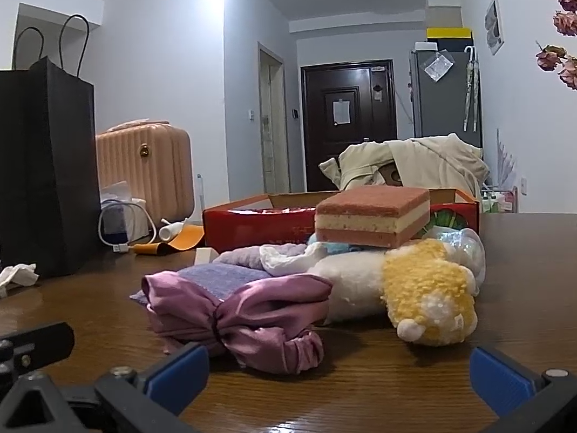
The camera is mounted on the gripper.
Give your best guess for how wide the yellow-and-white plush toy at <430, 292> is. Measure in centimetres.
Approximately 6.1 centimetres.
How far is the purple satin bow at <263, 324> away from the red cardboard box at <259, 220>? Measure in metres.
Approximately 0.255 metres.
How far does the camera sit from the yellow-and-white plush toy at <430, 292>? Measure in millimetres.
Approximately 237 millimetres.
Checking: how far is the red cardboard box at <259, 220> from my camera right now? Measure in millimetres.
Approximately 464 millimetres.
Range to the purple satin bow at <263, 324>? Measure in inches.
Approximately 9.0 inches.
